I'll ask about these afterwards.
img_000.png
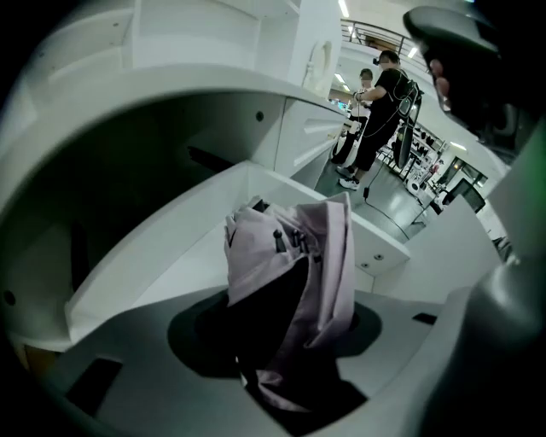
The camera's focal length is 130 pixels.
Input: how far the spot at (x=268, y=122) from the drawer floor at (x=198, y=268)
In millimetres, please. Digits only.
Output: 243
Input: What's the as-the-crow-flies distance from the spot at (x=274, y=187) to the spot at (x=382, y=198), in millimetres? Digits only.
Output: 2092
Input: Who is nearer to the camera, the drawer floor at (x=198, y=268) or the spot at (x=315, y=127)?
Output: drawer floor at (x=198, y=268)
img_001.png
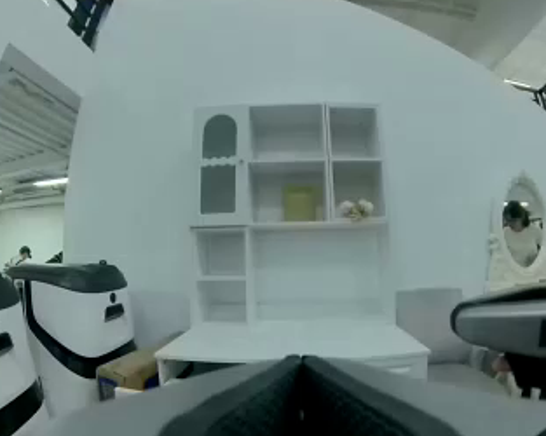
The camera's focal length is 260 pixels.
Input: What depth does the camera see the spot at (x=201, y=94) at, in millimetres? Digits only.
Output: 1617
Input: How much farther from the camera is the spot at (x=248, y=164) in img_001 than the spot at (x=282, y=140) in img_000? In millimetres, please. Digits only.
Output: 1093
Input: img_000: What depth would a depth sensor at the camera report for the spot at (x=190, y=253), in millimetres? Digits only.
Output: 177
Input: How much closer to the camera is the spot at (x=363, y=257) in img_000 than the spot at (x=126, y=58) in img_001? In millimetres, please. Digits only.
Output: 1563
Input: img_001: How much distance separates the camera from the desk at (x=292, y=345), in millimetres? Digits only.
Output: 945
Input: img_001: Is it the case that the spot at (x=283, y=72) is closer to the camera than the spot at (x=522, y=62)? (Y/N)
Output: Y
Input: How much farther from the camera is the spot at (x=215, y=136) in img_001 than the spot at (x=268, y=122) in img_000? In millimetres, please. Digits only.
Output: 1140
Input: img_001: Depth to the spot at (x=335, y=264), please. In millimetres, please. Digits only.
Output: 1414
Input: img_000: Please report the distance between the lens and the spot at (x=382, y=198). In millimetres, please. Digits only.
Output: 1547
